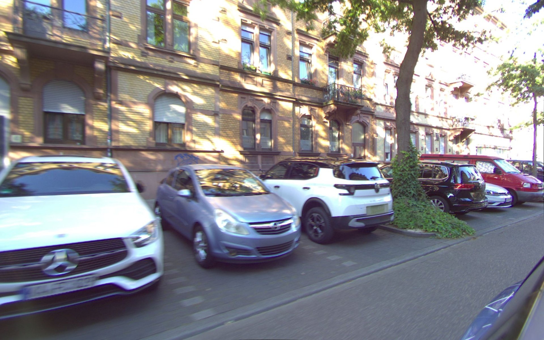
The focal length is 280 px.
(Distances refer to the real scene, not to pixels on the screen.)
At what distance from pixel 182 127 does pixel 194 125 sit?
1.61 ft

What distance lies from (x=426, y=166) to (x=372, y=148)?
30.5ft

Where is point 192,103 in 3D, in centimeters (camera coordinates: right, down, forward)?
(-301, -243, 1118)

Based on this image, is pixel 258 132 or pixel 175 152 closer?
pixel 175 152

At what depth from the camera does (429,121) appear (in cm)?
2197

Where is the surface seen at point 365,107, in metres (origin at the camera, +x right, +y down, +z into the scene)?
(6.02, -3.55, 17.42)

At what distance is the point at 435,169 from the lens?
27.7ft

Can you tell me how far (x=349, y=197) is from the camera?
5.18m

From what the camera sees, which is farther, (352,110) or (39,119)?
(352,110)

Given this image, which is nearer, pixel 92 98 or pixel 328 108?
pixel 92 98

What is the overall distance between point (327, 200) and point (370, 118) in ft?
46.2

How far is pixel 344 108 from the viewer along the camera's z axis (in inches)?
646

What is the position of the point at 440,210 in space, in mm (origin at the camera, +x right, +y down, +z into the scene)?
(4195, 1027, 6862)

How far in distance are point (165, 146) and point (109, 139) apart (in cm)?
182

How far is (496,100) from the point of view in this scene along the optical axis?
29.4 meters

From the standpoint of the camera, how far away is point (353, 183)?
519 cm

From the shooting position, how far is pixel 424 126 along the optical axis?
21.6 meters

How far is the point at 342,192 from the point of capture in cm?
523

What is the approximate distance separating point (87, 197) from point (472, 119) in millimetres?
31451

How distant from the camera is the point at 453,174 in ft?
26.1

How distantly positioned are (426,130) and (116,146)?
2138 cm

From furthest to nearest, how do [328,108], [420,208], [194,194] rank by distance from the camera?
[328,108], [420,208], [194,194]

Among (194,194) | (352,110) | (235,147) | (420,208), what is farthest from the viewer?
(352,110)
